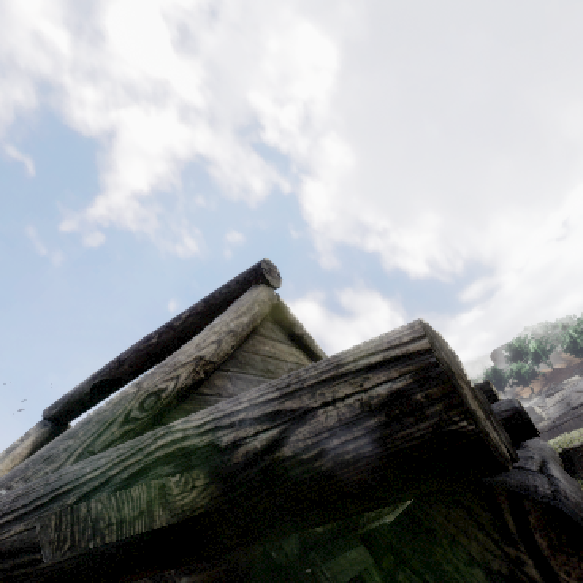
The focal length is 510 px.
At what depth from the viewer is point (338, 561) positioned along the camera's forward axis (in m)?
4.37

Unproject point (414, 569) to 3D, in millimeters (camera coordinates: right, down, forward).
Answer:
(319, 727, 1222)

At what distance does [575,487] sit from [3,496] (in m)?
2.01

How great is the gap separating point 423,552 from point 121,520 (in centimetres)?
75

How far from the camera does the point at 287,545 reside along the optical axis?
12.9 feet

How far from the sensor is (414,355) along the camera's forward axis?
119 cm

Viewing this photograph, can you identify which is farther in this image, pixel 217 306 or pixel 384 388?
pixel 217 306

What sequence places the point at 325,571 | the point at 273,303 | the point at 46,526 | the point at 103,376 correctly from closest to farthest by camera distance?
1. the point at 46,526
2. the point at 325,571
3. the point at 273,303
4. the point at 103,376

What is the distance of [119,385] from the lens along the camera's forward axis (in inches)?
322

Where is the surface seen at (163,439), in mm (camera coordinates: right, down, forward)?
(-379, 442, 1464)

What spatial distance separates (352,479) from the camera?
1.17 m

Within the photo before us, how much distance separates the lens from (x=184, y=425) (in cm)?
145

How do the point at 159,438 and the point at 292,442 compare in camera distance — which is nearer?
the point at 292,442

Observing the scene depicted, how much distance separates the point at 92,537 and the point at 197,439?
1.19 feet

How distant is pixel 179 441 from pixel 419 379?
2.35 ft

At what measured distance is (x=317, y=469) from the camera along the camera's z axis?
1.19m

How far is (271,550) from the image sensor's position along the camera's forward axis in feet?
12.3

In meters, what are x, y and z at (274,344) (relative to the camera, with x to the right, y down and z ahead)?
(-0.22, 0.73, 6.64)

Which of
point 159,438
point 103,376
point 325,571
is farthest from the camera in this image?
point 103,376

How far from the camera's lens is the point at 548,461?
74.4 inches

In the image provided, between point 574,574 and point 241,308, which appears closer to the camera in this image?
point 574,574

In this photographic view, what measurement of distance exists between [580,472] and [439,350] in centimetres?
3501

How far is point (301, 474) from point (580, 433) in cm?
3592
